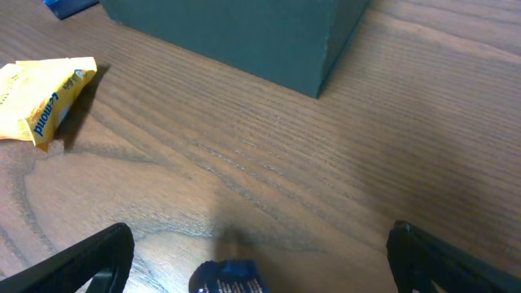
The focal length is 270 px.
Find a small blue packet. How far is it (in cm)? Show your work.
Position in the image: (226, 276)
Edge pixels: (191, 276), (260, 276)
Apparent span = 260 - 191 = 69 px
True span ≈ 3.1 cm
Distance = focal length × true span / apparent span = 270 × 3.1 / 69 = 12.1 cm
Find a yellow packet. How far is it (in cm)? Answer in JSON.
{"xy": [42, 85], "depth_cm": 17.5}
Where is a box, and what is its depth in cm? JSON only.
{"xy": [281, 39], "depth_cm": 15.4}
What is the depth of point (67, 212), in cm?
15.8
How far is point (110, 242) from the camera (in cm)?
8.2
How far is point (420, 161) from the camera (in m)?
0.16
